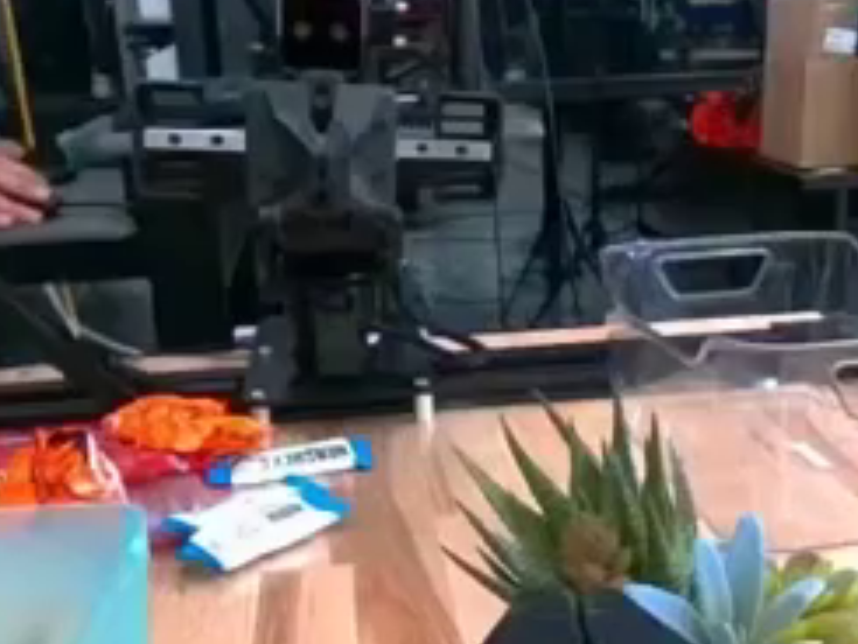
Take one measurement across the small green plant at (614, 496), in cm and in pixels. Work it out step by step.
Actual size ≈ 6.5 cm
Opposite edges: (488, 504), (688, 492)
Size in the image = √((688 - 488)² + (504 - 492)²) = 200 px
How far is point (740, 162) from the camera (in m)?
2.83
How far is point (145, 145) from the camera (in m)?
0.55
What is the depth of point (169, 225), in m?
1.16
